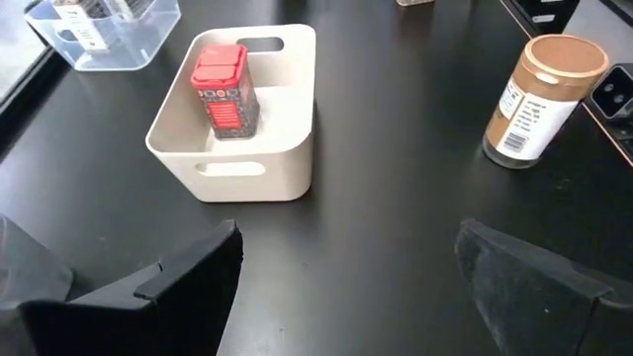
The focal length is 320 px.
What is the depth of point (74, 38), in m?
0.459
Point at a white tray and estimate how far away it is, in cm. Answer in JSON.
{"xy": [255, 169], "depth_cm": 28.9}
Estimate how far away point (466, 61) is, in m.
0.452
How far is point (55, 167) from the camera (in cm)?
38.2
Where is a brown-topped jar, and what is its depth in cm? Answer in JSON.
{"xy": [561, 67], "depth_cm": 25.6}
